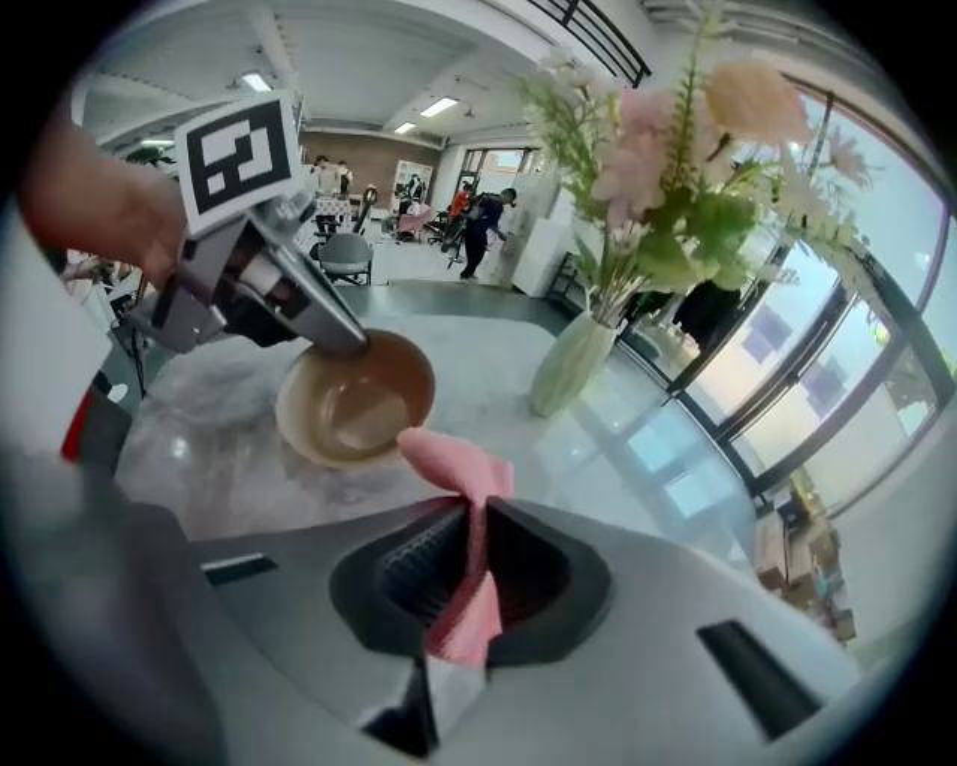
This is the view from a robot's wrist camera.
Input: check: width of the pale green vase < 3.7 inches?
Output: Yes
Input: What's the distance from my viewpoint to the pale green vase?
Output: That's 7.4 inches.
